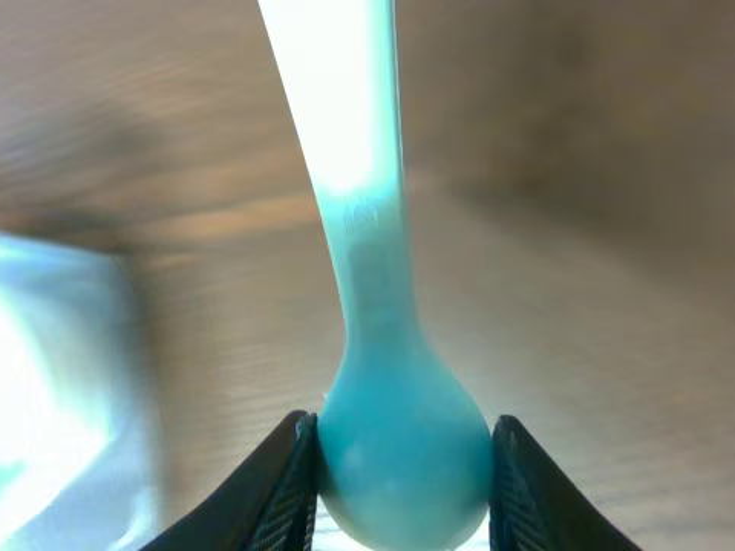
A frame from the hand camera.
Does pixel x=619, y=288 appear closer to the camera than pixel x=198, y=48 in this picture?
Yep

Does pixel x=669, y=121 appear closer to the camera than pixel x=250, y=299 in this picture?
Yep

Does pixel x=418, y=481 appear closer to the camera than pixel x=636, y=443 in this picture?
Yep

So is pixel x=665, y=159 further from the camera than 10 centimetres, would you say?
Yep

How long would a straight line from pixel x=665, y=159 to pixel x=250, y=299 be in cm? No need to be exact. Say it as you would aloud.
Twenty centimetres

